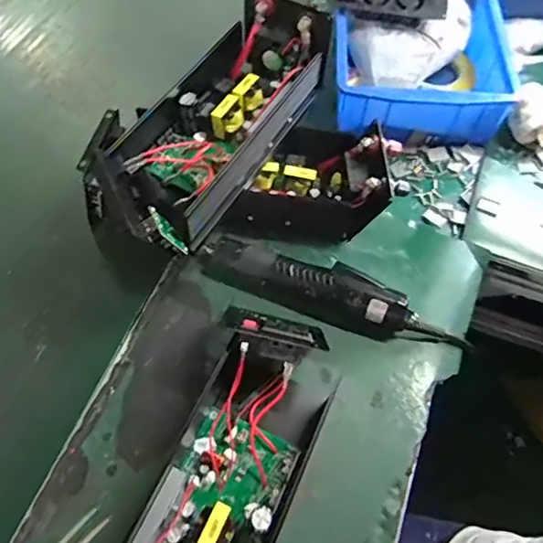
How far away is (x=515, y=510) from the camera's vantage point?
1101 millimetres

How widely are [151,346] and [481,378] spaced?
0.953 m

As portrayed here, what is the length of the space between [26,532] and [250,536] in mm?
182

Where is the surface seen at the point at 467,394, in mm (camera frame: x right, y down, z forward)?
(448, 281, 1229)

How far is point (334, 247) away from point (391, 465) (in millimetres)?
227

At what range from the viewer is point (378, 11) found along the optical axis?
25.55 inches

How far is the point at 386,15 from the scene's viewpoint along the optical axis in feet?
2.170

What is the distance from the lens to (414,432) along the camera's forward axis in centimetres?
47.6

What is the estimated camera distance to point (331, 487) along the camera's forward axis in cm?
44.8

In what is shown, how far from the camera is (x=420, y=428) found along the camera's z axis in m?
0.480

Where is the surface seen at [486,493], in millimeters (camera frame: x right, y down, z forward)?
(451, 464, 1125)

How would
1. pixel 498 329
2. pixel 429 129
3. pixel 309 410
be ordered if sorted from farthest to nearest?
pixel 498 329
pixel 429 129
pixel 309 410

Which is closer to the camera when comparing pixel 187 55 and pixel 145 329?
pixel 145 329

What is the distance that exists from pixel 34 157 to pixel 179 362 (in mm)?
964

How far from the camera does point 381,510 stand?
0.441m

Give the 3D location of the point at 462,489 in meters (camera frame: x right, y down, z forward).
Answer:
(0.401, 0.459, 1.132)

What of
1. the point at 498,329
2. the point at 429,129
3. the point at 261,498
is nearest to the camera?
the point at 261,498

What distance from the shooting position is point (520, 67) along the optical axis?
709mm

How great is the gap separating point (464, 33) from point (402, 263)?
33.3cm

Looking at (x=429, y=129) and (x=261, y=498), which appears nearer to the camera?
(x=261, y=498)

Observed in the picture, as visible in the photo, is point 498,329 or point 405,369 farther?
point 498,329

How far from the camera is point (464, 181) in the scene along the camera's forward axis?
627 millimetres

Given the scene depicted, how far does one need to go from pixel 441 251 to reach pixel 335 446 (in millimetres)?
237
